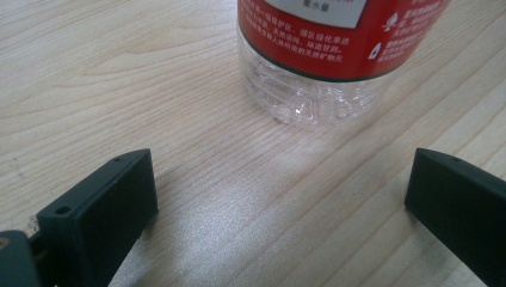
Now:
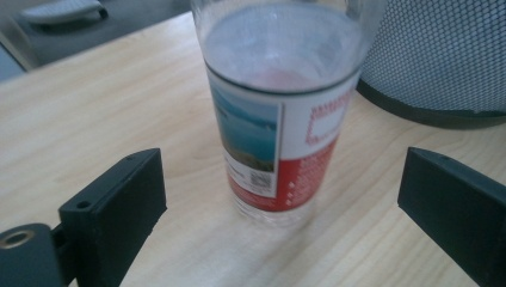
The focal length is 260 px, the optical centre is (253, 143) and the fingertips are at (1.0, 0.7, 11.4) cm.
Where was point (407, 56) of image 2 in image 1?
out of view
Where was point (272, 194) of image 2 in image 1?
[351, 19]
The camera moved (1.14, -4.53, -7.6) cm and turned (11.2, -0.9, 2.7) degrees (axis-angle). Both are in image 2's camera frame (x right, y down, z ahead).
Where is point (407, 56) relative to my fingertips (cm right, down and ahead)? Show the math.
Same point in image 1: out of view, so can't triangulate
Estimated depth ≈ 20.6 cm
Right of the camera ≈ 12.4 cm
Down from the camera ≈ -7.0 cm
From the fingertips = (right, down, depth) − fingertips = (12.4, -7.0, 20.6) − (1.0, 0.7, 11.4) = (11.4, -7.7, 9.2) cm
Between the fingers? no
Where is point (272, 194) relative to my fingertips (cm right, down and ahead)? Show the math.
Same point in image 1: (351, 19)
Lens distortion: small
Corrected for the turn = (351, 19) rotated by (-11.2, 0.9, -2.7) degrees = (344, 72)
Disparity in y = 72 − 194 = -122 px
Pixels from centre = 72 − 143 = -71 px
Depth = (focal length × move down − pixels from centre × move ahead) ÷ disparity = (260 × (-4.53) − (-71) × (-7.6)) ÷ (-122) = (-1177.8 − 539.6) ÷ (-122) = -1717.4 ÷ (-122) = 14.1 cm
Right of the camera = (x − centre x) × depth ÷ focal length = (272 − 253) × 14.1 ÷ 260 = 1.0 cm
Down from the camera = (y − centre y) × depth ÷ focal length = (194 − 143) × 14.1 ÷ 260 = 2.8 cm
From the fingertips = (right, down, depth) − fingertips = (1.0, 2.8, 14.1) − (1.0, 0.7, 11.4) = (0.0, 2.1, 2.7) cm
Between the fingers? no
